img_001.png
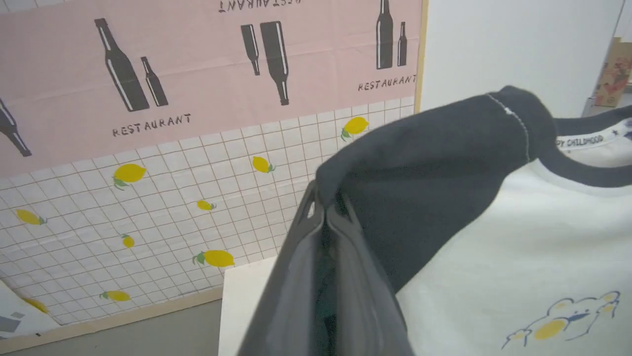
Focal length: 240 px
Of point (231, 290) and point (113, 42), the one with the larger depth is point (231, 290).
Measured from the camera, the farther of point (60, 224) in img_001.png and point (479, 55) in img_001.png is point (479, 55) in img_001.png.
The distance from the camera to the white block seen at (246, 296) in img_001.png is seventy-three centimetres.
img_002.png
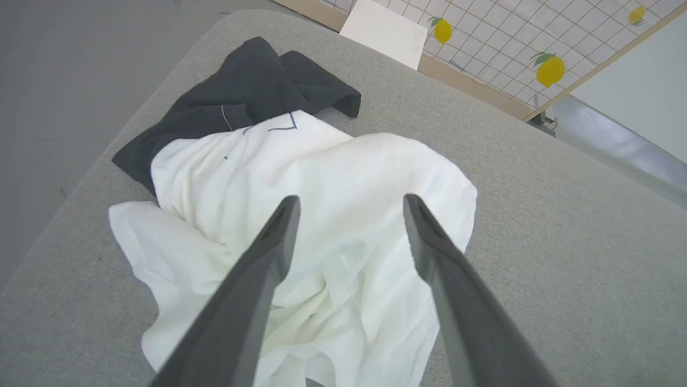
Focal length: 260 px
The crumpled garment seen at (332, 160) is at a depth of sixteen centimetres.
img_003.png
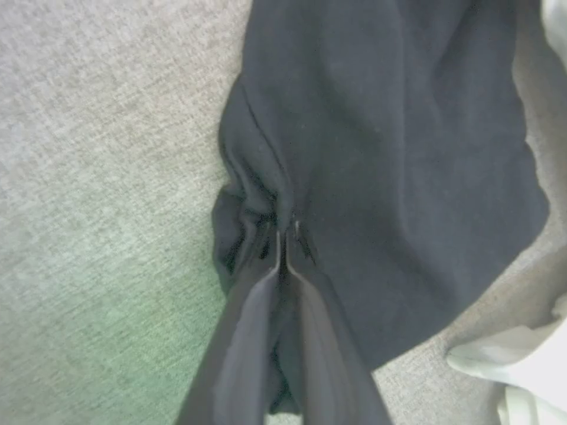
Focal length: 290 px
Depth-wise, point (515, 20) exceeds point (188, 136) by four centimetres.
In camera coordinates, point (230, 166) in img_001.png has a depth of sixty-five centimetres.
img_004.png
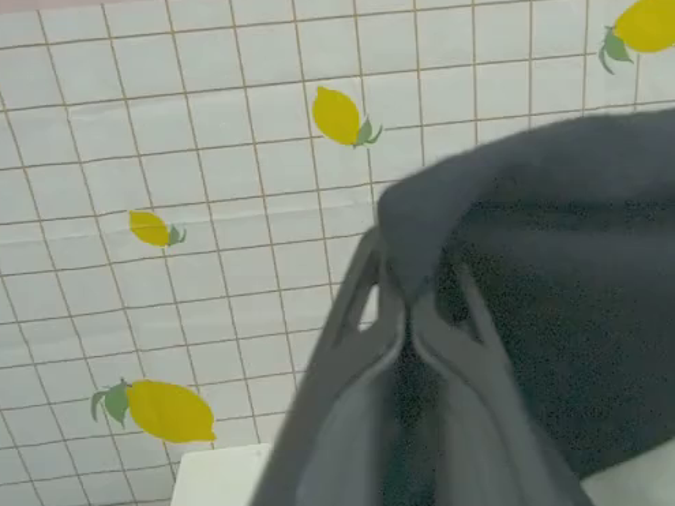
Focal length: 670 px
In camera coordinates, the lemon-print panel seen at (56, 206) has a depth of sixty-one centimetres.
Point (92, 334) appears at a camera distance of sixty-eight centimetres.
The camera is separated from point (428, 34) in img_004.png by fifty-five centimetres.
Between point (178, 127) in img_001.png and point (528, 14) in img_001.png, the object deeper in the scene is point (528, 14) in img_001.png.
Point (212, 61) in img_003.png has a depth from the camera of ten centimetres.
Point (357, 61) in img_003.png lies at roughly eleven centimetres from the camera.
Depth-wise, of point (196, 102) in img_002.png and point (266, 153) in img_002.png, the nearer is point (266, 153) in img_002.png.
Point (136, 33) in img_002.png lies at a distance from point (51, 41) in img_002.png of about twenty-one centimetres.
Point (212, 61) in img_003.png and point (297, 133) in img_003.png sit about four centimetres from each other.
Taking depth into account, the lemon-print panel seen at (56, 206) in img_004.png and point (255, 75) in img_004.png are twenty-one centimetres apart.
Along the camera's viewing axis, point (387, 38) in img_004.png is fifty-five centimetres out.
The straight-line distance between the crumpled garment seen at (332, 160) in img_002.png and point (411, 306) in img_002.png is twelve centimetres.
